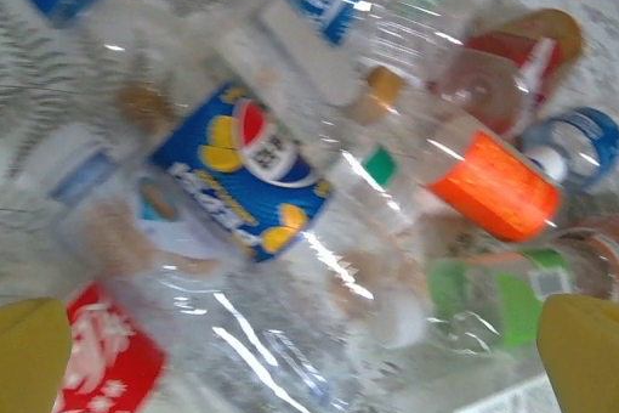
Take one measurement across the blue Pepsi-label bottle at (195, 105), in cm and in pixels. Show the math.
True size ≈ 6.3 cm
Edges: (150, 147), (235, 70)
Size in the image = sqrt((235 - 150)^2 + (147 - 70)^2) = 115 px
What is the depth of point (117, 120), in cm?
25.4
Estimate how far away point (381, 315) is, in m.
0.266
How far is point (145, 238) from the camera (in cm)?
24.3
